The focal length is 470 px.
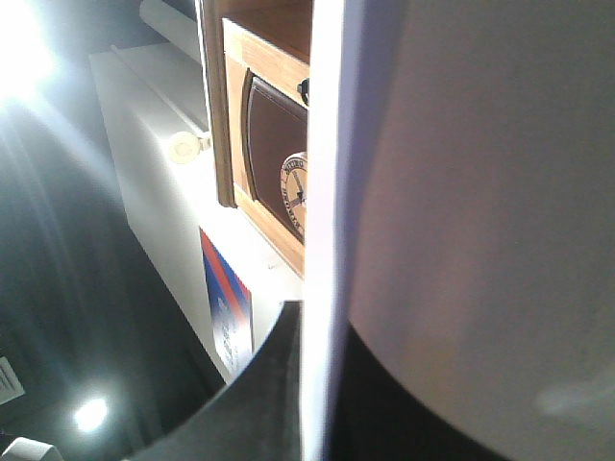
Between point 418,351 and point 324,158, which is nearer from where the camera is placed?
point 324,158

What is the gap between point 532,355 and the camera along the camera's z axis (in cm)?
29.3

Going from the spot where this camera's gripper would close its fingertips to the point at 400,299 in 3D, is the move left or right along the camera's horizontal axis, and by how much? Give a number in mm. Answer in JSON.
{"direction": "right", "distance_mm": 37}

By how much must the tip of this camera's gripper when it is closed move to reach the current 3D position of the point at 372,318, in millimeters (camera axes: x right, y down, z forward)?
(35, 26, 138)

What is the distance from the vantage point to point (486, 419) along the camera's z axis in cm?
27.4

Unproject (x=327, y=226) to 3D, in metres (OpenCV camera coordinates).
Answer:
(0.004, 0.002, 0.102)

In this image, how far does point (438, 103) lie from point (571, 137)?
4.64 inches

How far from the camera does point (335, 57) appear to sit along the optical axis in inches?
3.73

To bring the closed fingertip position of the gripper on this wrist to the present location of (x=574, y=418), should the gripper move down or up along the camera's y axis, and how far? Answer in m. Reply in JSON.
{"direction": "down", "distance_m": 0.098}

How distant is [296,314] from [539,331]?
23.2 cm

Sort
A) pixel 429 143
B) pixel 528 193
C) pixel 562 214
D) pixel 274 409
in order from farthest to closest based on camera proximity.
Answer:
1. pixel 562 214
2. pixel 528 193
3. pixel 429 143
4. pixel 274 409

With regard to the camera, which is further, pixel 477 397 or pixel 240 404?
pixel 477 397

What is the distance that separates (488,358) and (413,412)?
180 millimetres

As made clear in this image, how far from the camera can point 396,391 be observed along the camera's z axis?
0.253 feet

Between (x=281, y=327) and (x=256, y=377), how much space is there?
0.02 metres

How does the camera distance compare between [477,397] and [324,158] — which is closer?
[324,158]

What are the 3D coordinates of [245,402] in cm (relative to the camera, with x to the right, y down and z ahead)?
(-1.0, 2.9, 7.3)

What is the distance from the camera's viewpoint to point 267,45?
835 mm

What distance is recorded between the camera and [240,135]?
0.97 m

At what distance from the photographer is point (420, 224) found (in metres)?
0.16

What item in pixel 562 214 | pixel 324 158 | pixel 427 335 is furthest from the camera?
pixel 562 214

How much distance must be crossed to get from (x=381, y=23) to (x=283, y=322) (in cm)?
13.1

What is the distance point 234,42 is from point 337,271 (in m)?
0.89

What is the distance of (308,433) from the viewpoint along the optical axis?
9.2 centimetres

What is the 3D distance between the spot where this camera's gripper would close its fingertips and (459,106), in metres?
0.08

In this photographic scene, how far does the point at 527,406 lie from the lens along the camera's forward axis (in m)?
0.28

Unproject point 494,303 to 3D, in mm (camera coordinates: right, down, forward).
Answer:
(81, 38, 208)
